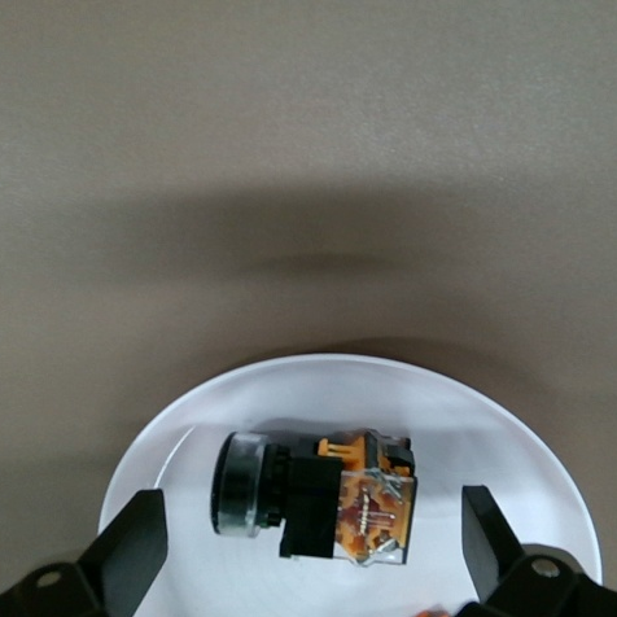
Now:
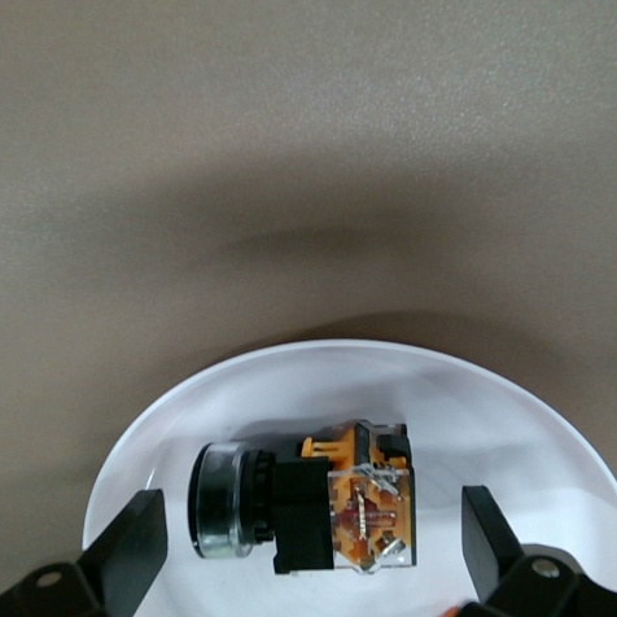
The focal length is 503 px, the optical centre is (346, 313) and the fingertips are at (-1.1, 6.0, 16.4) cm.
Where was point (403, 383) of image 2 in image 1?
[408, 399]
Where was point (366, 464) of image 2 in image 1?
[375, 468]
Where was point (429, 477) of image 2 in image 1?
[422, 488]
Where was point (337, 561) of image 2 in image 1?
[336, 552]
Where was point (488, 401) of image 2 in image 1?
[481, 424]
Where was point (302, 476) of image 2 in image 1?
[317, 471]
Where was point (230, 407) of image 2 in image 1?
[251, 404]
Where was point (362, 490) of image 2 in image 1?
[368, 491]
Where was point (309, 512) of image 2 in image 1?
[321, 504]
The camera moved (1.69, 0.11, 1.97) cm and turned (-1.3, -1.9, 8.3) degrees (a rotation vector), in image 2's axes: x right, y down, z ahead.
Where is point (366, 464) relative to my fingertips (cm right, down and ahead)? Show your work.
Match in image 1: (375, 468)
Lens distortion: small
With the camera's turn undone = (375, 468) rotated by (1.3, 1.9, -8.3) degrees = (413, 449)
Parallax in x = 413 - 366 = 47 px
Pixels from centre = 413 - 346 = 67 px
Depth = (focal length · move right - pixels from centre · move ahead) / parallax = (503 · 1.69 - 67 · 1.97) / 47 = (850.07 - 131.99) / 47 = 718.08 / 47 = 15.3 cm
Right of the camera = (x - centre x) · depth / focal length = (366 - 346) · 15.3 / 503 = 0.6 cm
Down from the camera = (y - centre y) · depth / focal length = (464 - 313) · 15.3 / 503 = 4.6 cm
Offset = (right, down, depth) - fingertips = (0.6, 4.6, 15.3) - (-1.1, 6.0, 16.4) = (1.7, -1.4, -1.1) cm
Between the fingers? maybe
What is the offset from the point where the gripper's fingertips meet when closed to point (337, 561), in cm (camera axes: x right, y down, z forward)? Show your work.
Match in image 1: (336, 552)
Lens distortion: small
With the camera's turn undone = (336, 552) rotated by (1.3, 1.9, -8.3) degrees = (386, 536)
Parallax in x = 386 - 337 = 49 px
Pixels from centre = 386 - 346 = 40 px
Depth = (focal length · move right - pixels from centre · move ahead) / parallax = (503 · 1.69 - 40 · 1.97) / 49 = (850.07 - 78.8) / 49 = 771.27 / 49 = 15.7 cm
Right of the camera = (x - centre x) · depth / focal length = (337 - 346) · 15.7 / 503 = -0.3 cm
Down from the camera = (y - centre y) · depth / focal length = (561 - 313) · 15.7 / 503 = 7.7 cm
Offset = (right, down, depth) - fingertips = (-0.3, 7.7, 15.7) - (-1.1, 6.0, 16.4) = (0.8, 1.7, -0.7) cm
Between the fingers? maybe
